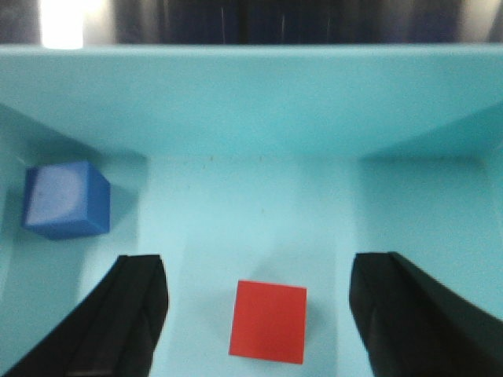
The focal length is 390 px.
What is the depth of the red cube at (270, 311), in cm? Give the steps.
Actual size ≈ 3.4 cm
Endpoints: (265, 358), (274, 284)
Apparent size = √((274 − 265)² + (358 − 284)²) = 75 px
Distance from the camera = focal length × actual size / apparent size = 390 × 3.4 / 75 = 17.7 cm
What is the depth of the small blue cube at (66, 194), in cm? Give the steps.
Actual size ≈ 4.5 cm
Endpoints: (66, 163), (66, 238)
Apparent size = 238 − 163 = 75 px
Distance from the camera = focal length × actual size / apparent size = 390 × 4.5 / 75 = 23.4 cm
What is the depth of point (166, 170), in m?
0.26
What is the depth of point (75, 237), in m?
0.24
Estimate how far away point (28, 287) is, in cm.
23.0
